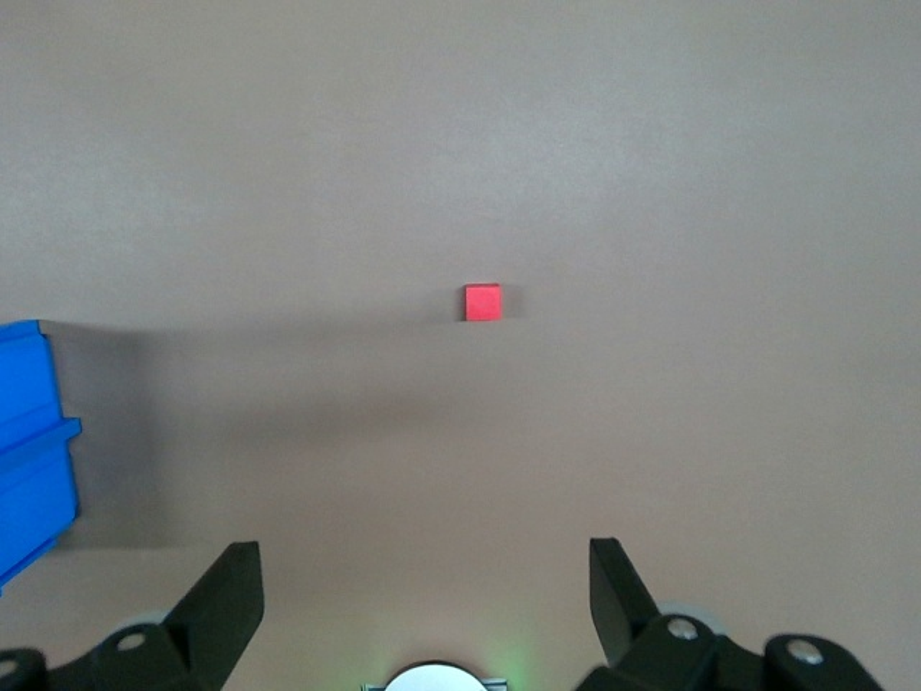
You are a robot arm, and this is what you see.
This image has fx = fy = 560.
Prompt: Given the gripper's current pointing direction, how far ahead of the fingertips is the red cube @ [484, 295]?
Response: around 41.7 centimetres

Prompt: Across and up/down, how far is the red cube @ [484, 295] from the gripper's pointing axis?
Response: right by 3.6 centimetres, up by 6.5 centimetres

